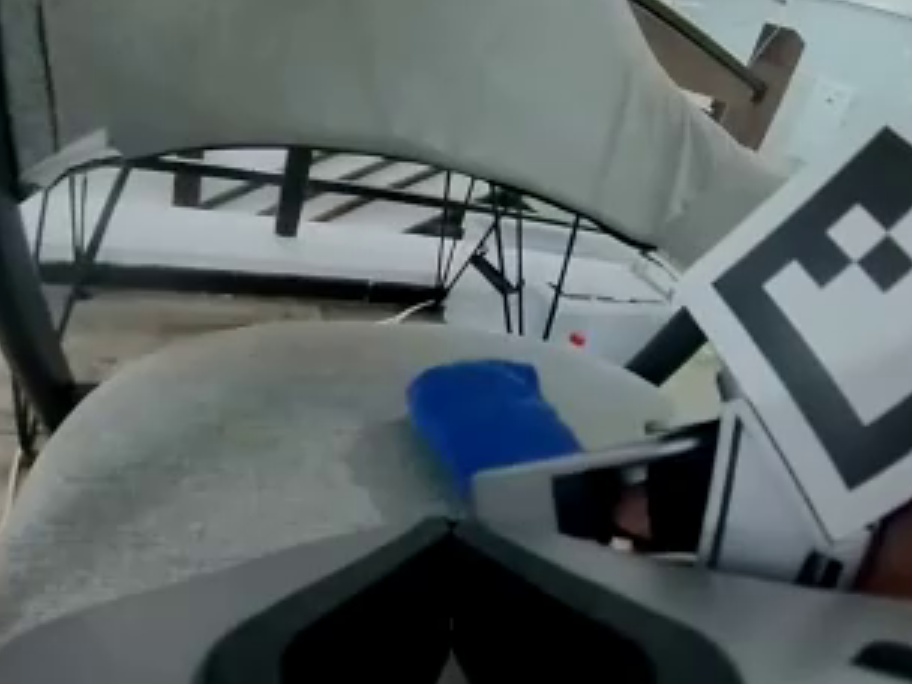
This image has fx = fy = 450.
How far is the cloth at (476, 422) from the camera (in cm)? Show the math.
True size ~ 5.9 cm
Edges: (427, 447), (542, 390)
Apparent size = sqrt((542 - 427)**2 + (447 - 390)**2) = 128 px
Depth = focal length * true size / apparent size = 450 * 5.9 / 128 = 20.7 cm
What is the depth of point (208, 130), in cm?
24.8
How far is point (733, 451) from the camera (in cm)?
8.1
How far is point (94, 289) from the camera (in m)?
0.863
